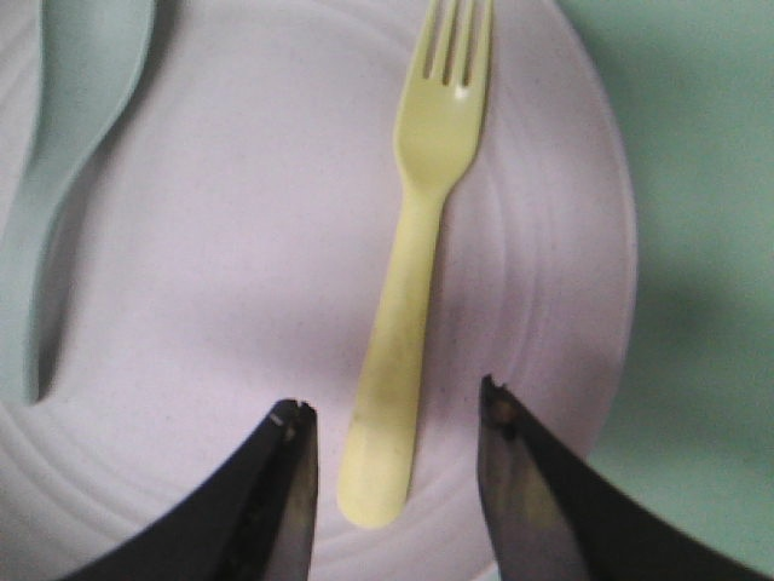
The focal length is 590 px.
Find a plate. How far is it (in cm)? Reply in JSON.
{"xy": [235, 218], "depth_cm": 18.7}
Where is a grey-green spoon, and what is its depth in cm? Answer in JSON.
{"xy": [94, 41], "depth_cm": 17.2}
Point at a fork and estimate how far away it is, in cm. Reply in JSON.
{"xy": [442, 108], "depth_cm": 17.5}
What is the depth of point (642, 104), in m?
0.184
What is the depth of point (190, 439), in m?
0.193
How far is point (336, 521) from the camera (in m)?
0.193
